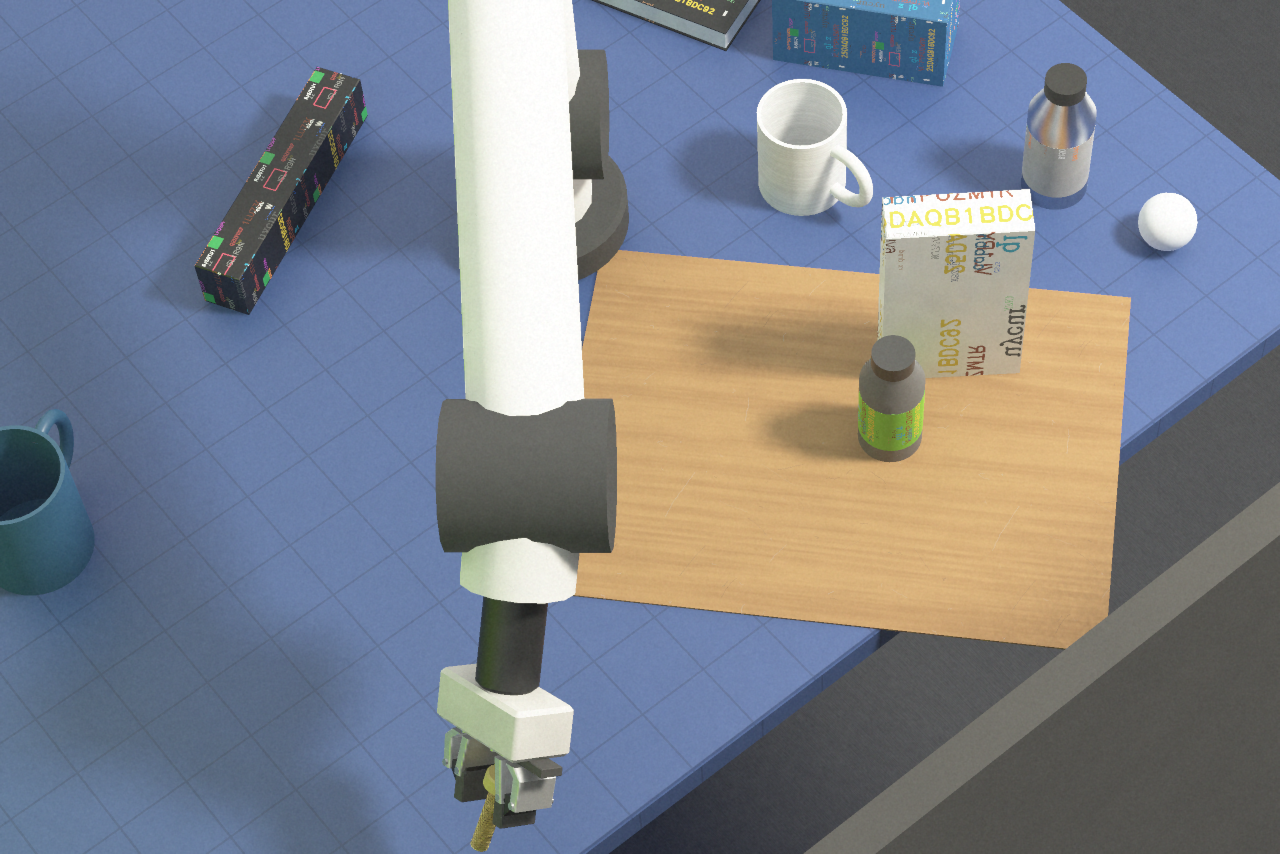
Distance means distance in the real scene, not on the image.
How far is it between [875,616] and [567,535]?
1.076 feet

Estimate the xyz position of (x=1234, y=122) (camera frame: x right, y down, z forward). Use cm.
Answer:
(70.4, -36.1, 334.0)

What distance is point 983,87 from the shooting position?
2184 millimetres

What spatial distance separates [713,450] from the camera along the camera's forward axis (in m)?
2.012

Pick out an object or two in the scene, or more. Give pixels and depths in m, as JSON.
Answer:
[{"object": "box", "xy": [281, 191], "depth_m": 2.105}, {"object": "mug", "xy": [806, 150], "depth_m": 2.059}]

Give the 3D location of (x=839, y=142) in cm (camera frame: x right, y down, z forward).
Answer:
(14.7, -20.9, 207.3)

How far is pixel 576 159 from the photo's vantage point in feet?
6.533

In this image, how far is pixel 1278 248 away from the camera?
208.6 centimetres

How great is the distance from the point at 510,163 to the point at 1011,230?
0.373 metres

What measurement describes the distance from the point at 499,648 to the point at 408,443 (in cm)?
34.3

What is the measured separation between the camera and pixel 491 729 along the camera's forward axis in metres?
1.721

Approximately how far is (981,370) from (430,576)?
1.385 feet

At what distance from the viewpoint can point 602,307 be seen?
2085 millimetres

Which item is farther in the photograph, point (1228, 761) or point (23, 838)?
point (23, 838)

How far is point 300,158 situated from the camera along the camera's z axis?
6.960 ft

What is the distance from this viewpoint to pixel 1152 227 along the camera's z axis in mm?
2062

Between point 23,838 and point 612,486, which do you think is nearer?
point 612,486

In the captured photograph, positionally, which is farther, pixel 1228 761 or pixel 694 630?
pixel 694 630
